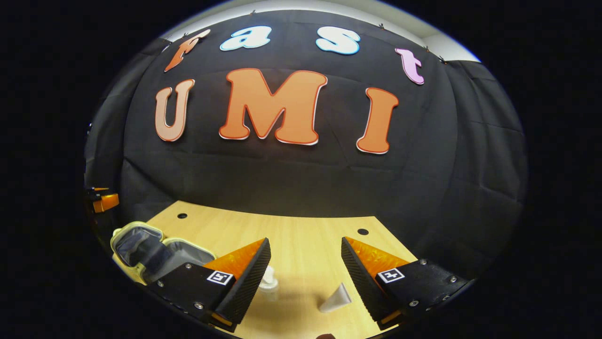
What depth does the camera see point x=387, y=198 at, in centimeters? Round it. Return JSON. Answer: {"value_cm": 66}
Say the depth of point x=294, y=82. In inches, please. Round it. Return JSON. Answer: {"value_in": 17}
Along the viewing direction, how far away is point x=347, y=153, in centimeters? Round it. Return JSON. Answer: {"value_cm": 56}
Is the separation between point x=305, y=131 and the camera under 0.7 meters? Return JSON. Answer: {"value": true}
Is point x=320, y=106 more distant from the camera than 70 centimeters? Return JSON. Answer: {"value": false}
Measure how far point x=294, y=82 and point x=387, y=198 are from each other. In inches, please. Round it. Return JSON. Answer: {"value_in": 28}
